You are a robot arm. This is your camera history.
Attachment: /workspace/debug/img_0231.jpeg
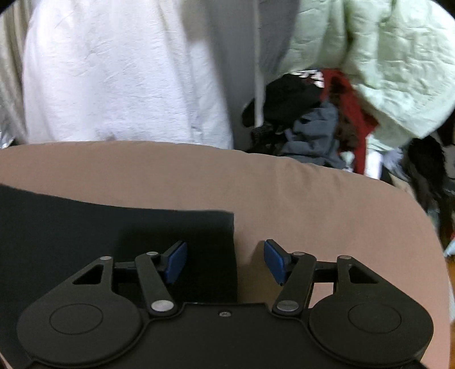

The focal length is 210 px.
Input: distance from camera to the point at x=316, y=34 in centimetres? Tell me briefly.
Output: 38.3 cm, roughly.
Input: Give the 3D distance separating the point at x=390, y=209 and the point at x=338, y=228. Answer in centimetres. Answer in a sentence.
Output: They're about 9.0 cm apart.
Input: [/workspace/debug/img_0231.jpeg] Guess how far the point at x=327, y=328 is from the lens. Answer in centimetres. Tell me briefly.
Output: 4.6 cm from the camera.
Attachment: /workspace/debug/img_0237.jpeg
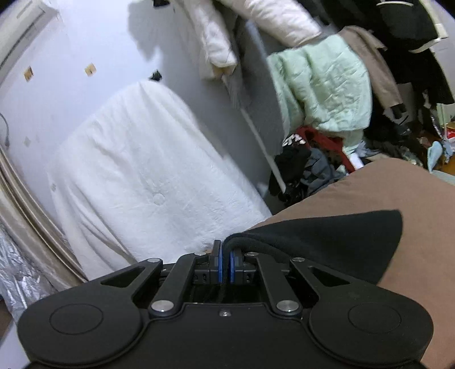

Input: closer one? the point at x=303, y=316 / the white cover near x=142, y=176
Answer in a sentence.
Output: The point at x=303, y=316 is closer.
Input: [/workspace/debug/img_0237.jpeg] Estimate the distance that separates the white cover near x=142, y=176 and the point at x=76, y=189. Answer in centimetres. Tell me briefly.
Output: Straight line: 29.1 cm.
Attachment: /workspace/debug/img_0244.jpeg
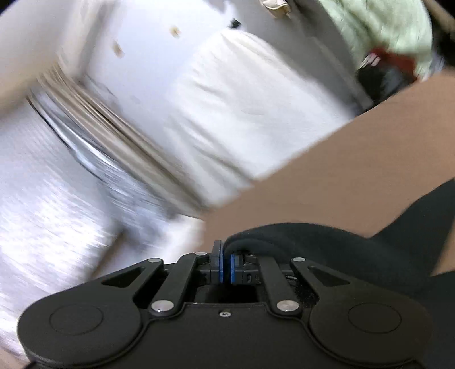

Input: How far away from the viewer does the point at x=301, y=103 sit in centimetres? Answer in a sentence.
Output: It's roughly 69.0 cm from the lens.
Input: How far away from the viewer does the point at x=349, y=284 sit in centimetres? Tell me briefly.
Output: Approximately 6.5 cm.
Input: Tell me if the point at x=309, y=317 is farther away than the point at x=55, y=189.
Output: no
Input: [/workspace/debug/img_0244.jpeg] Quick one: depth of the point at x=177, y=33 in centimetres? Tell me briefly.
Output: Depth: 101.2 cm.
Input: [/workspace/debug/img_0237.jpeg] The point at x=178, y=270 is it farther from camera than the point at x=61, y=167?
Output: no
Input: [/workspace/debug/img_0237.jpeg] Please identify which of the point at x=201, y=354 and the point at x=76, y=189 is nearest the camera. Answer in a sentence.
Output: That would be the point at x=201, y=354.
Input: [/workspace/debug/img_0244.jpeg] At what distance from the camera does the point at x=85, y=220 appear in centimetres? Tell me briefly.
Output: About 122.2 cm.
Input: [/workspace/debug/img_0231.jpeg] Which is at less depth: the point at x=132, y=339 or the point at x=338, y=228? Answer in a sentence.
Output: Pretty sure it's the point at x=132, y=339.
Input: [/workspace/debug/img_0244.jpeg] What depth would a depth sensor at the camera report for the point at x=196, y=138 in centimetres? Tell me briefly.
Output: Depth: 96.6 cm.
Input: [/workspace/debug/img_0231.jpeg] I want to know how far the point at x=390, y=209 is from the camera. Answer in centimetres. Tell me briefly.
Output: Estimated at 20.6 cm.
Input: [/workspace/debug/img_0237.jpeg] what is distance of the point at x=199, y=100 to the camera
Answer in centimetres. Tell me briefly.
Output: Maybe 88.8 cm.
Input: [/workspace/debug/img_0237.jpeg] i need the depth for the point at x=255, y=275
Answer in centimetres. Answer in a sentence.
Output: Its depth is about 9.5 cm.
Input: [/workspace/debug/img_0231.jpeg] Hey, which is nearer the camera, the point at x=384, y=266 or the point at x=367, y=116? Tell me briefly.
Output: Going with the point at x=384, y=266.
